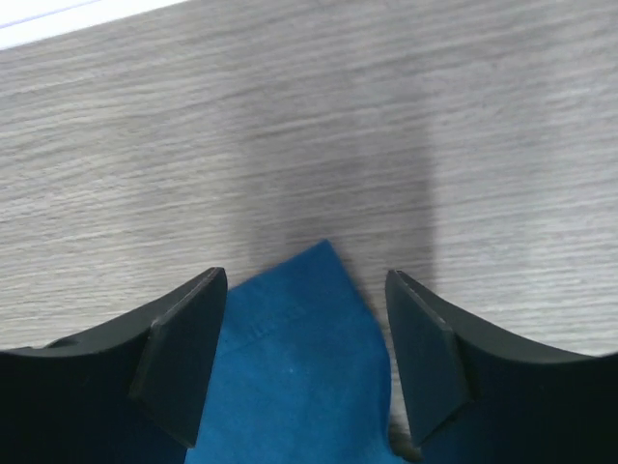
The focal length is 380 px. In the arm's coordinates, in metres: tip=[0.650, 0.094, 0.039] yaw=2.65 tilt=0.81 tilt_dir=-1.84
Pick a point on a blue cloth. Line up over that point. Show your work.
Blue cloth: pixel (299, 391)
Spot straight below the gripper: (309, 271)
Gap right in the picture: about -0.005 m
Gap up in the picture: about -0.055 m
Picture right, in the arm's axes = (cos(yaw), sin(yaw)) = (cos(2.65), sin(2.65)) = (-0.882, 0.472)
Picture up, in the arm's axes = (-sin(yaw), cos(yaw)) = (-0.472, -0.882)
Move = gap right * picture right + gap up * picture up = -0.005 * (-0.882, 0.472) + (-0.055) * (-0.472, -0.882) = (0.030, 0.046) m
Goal = tip + move = (0.650, 0.094) + (0.030, 0.046) = (0.680, 0.140) m
Distance to move = sqrt(0.030^2 + 0.046^2) = 0.055 m
Already lined up (within 0.02 m)? 0.055 >= 0.02, so no
